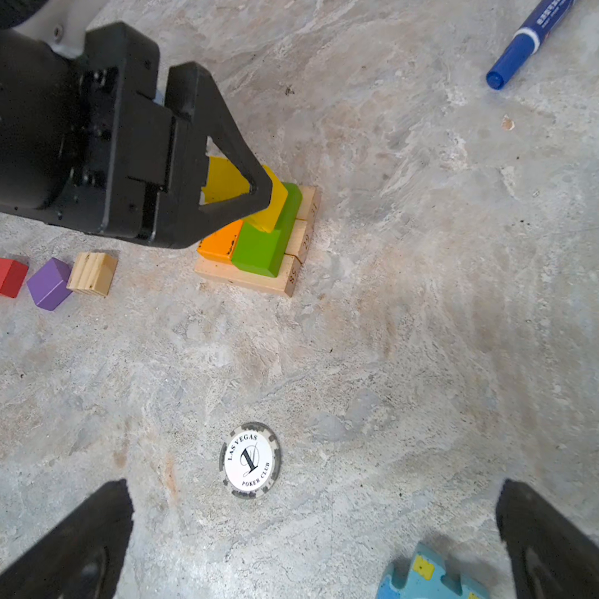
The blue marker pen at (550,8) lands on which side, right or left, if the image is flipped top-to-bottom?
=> right
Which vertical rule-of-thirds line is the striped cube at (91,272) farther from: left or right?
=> right
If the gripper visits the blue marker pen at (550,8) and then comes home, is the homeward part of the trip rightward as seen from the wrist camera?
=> no
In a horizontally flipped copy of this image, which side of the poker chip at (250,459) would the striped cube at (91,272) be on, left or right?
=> right
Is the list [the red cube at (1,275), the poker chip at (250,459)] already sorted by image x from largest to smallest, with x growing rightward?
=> no
